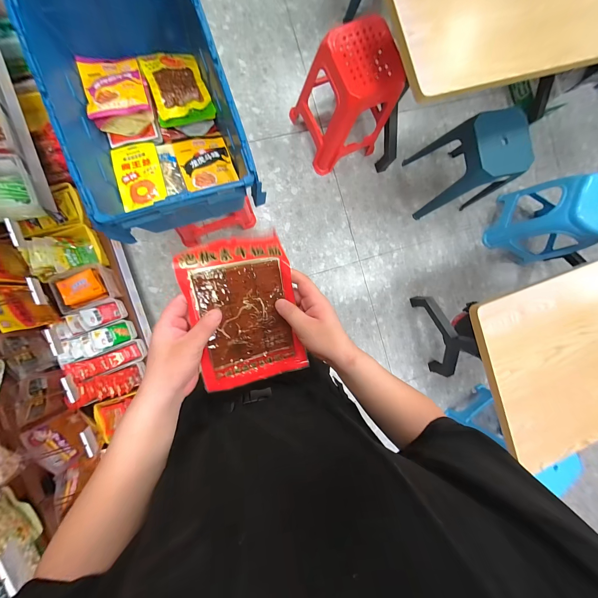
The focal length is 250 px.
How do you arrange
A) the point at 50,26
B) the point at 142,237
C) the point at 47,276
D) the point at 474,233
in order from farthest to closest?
the point at 474,233, the point at 142,237, the point at 47,276, the point at 50,26

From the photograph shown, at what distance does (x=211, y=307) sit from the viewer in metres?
0.35

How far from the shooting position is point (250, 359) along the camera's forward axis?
380 millimetres

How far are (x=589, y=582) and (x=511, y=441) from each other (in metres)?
0.88

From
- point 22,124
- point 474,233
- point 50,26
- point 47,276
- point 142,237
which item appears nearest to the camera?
point 50,26

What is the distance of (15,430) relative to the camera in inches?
30.37

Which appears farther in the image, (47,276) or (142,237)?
(142,237)

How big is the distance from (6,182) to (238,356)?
39.43 inches

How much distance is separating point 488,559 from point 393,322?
1.44 m

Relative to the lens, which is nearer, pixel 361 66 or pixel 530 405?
pixel 530 405

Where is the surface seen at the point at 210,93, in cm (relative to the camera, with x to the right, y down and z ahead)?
(-27.6, -63.9, 78.1)

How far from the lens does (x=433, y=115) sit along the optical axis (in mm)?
1540

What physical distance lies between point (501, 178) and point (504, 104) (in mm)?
857

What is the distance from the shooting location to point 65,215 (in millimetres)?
1054

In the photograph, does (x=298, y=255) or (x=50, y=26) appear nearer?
(x=50, y=26)

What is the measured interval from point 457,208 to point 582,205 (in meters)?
0.54

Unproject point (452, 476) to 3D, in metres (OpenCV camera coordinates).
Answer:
(0.166, 0.193, 0.273)

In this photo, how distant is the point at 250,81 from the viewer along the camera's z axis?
138.7 cm

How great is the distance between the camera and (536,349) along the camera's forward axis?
33.81 inches

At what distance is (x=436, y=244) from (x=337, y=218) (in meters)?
0.66

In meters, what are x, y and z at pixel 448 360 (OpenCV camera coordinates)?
(0.855, 0.351, 1.439)

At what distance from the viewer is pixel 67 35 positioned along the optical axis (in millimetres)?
687

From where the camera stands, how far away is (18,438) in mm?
768
